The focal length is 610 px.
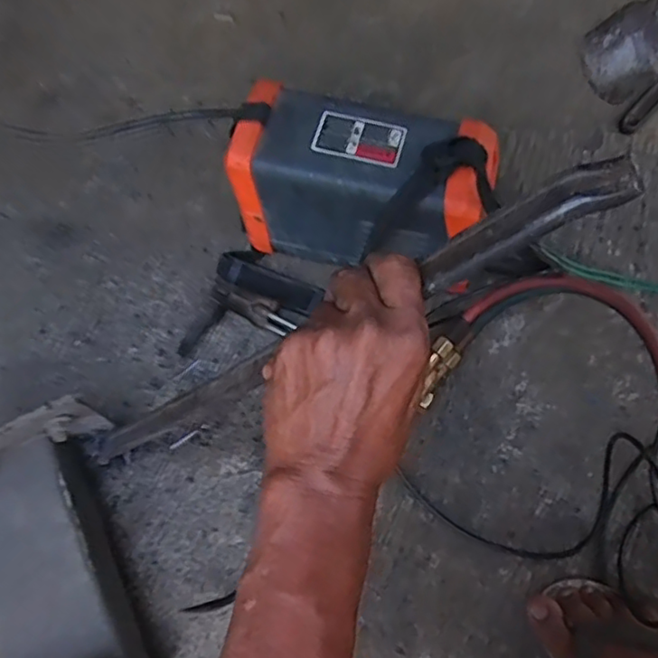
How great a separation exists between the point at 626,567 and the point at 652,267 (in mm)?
332

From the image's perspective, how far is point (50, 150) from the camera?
0.763 m

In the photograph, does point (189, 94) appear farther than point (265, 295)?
Yes

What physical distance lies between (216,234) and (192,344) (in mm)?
138

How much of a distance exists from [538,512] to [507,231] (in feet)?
1.323

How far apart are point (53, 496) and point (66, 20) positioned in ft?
2.216

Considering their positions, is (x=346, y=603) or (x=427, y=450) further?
(x=427, y=450)

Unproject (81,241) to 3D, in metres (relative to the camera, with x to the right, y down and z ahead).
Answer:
(-0.288, -0.101, 0.730)

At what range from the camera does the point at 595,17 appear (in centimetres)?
77.4

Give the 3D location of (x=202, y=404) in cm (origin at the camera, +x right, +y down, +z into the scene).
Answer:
(-9.6, 5.8, 46.9)

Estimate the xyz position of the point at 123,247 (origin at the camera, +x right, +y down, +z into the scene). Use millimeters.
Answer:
(-240, -95, 728)

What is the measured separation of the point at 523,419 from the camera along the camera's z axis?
0.621 metres

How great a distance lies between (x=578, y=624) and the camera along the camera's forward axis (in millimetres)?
510

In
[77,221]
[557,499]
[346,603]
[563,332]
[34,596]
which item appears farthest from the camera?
[77,221]

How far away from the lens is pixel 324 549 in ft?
0.883

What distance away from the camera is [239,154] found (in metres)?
0.561

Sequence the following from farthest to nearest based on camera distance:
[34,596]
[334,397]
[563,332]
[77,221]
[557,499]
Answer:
[77,221] → [563,332] → [557,499] → [34,596] → [334,397]

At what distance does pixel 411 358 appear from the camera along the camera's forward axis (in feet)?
0.946

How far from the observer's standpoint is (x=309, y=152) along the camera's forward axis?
56.1 centimetres

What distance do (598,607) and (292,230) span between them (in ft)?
1.529

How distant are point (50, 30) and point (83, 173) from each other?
0.261 metres

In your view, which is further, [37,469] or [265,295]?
[265,295]

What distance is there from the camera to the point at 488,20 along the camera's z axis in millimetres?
815
